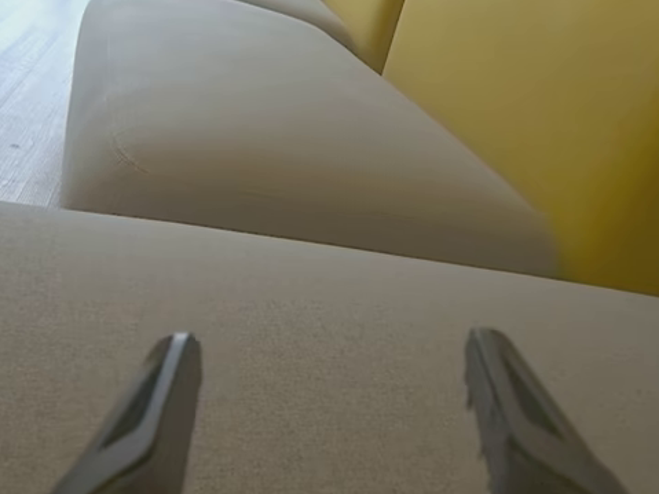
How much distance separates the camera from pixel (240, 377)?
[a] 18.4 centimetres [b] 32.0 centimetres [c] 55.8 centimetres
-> b
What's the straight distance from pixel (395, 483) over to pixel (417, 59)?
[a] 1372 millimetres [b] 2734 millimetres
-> a
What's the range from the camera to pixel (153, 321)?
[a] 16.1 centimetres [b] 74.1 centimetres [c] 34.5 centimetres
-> c
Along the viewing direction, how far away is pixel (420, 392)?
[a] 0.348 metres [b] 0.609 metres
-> a
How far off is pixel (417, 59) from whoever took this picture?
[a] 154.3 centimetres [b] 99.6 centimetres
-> a
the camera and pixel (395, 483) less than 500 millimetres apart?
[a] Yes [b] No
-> a
